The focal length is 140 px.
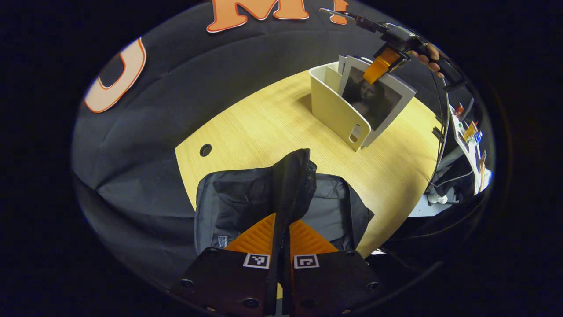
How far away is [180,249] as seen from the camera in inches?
16.87

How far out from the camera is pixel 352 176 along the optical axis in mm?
378

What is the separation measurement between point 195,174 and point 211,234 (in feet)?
0.885

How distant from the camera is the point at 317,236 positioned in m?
0.097

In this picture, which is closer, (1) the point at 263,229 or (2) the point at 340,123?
(1) the point at 263,229

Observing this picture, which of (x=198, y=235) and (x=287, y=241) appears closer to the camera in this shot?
(x=287, y=241)

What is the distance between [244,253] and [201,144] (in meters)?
0.563

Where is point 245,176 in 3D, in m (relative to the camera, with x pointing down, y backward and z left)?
(0.048, -0.370, 0.095)

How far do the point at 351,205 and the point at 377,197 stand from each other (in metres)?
0.123

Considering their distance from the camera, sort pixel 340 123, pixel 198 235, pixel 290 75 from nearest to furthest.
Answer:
pixel 198 235 → pixel 340 123 → pixel 290 75

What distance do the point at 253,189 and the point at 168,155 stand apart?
1.662 ft

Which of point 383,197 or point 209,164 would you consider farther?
point 209,164

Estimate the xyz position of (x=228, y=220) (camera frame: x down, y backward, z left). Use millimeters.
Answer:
(177, -316, 136)

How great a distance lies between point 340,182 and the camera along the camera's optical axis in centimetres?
33.2

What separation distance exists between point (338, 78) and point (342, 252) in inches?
18.14

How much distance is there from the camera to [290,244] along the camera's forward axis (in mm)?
88

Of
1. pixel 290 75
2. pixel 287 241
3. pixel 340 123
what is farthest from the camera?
pixel 290 75

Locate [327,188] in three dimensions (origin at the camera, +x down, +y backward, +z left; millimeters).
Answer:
(79, -337, -120)

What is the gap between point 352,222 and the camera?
0.931 feet

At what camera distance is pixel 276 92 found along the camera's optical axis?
577mm

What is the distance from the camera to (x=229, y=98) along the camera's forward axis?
51.5cm

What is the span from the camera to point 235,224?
1.026 ft

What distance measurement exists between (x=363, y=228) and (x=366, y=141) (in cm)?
28.5
